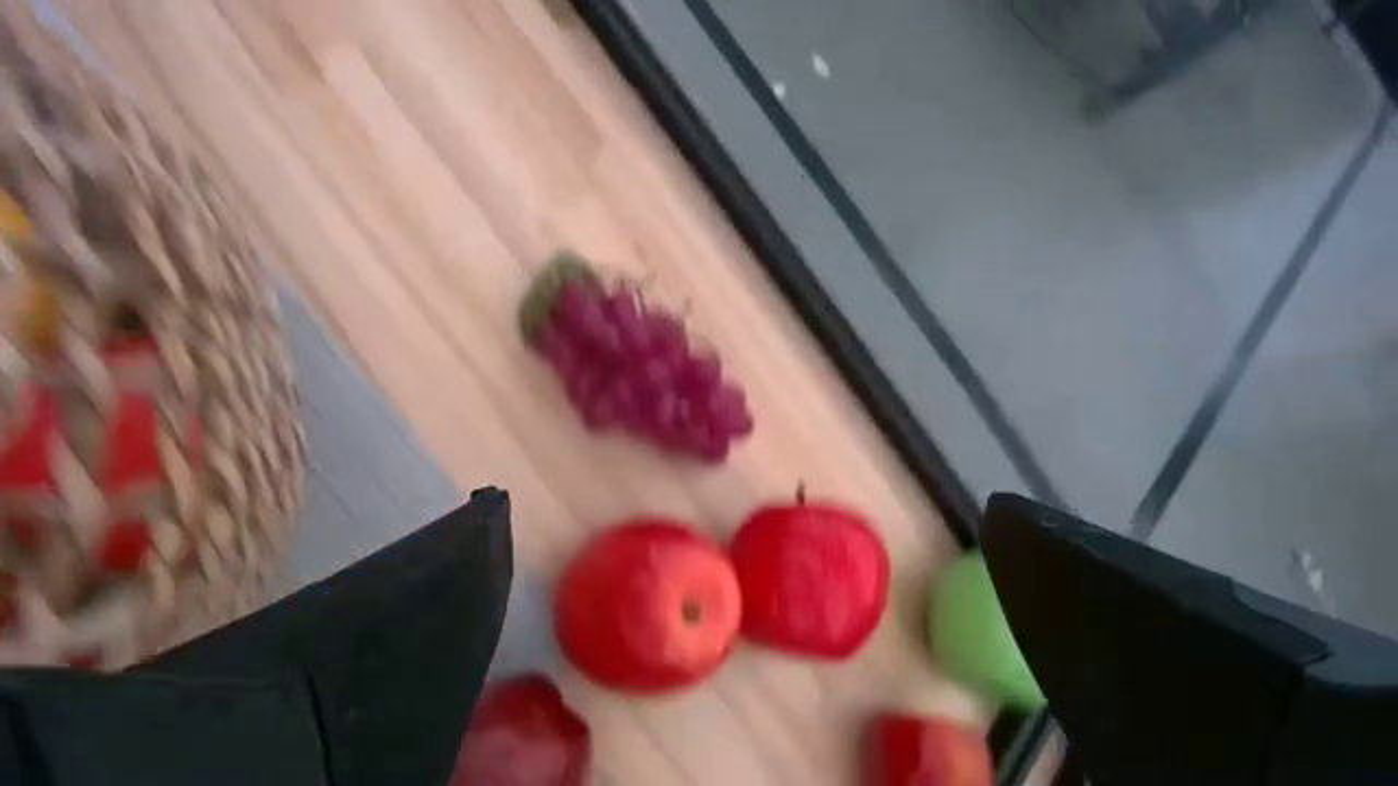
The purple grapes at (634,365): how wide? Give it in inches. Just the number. 2.7
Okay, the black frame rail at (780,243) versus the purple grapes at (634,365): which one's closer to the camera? purple grapes
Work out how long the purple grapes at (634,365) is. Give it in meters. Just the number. 0.136
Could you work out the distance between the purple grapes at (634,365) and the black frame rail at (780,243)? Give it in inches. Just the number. 6.3
